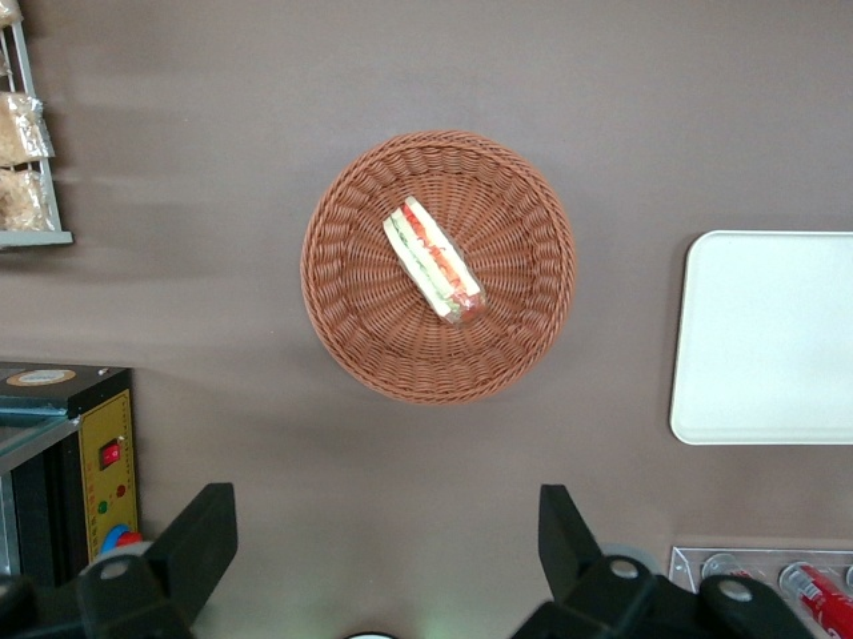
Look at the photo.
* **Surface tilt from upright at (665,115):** 90 deg
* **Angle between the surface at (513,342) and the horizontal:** 48 deg
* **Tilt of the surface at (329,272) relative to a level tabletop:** 58 deg
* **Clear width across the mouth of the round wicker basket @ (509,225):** 10.9 inches
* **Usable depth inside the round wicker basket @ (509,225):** 1.8 inches
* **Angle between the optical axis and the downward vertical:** 10 deg
